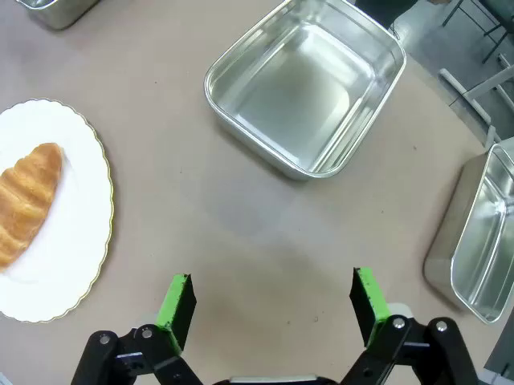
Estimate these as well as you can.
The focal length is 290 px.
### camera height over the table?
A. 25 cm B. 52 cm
A

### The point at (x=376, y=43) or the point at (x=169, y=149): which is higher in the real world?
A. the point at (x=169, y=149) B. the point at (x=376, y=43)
B

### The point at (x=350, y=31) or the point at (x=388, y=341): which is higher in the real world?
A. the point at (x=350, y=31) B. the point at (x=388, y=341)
B

